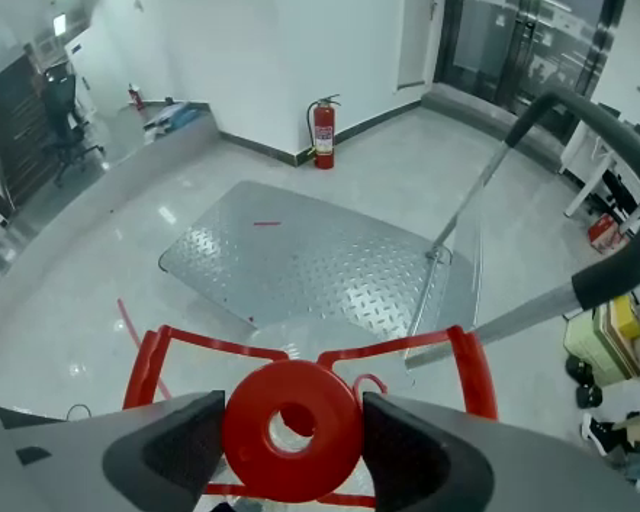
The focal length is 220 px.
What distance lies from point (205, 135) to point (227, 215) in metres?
1.365

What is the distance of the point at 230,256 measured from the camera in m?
0.812

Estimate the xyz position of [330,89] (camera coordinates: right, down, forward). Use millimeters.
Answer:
(87, -1137, 1352)

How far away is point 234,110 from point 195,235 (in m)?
1.228

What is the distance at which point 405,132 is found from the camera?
191.6cm

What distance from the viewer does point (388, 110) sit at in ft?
6.606

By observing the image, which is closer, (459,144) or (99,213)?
(99,213)

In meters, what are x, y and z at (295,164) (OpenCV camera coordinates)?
(-0.164, -0.642, 1.503)

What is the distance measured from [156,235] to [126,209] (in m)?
0.583

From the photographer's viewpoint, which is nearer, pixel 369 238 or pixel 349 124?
pixel 369 238

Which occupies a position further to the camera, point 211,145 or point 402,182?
point 211,145

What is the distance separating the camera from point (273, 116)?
133.8cm

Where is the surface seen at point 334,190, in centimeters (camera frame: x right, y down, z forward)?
(9.0, -39.7, 133.7)

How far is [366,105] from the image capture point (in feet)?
5.659

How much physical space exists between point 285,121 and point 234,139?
2.346ft

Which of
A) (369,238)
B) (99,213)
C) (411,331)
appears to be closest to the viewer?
(411,331)

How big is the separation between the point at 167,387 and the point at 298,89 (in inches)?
65.89

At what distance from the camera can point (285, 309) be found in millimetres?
671

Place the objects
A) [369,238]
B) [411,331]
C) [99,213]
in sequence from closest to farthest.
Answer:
1. [411,331]
2. [369,238]
3. [99,213]

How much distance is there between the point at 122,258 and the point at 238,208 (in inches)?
34.13

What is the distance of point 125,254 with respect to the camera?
3.556 feet

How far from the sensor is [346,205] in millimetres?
1249

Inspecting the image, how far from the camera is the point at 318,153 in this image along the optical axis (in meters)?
1.401
